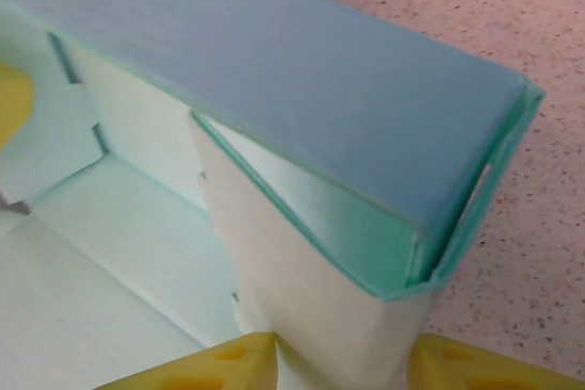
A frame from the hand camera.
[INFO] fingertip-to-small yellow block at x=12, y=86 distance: 12.3 cm
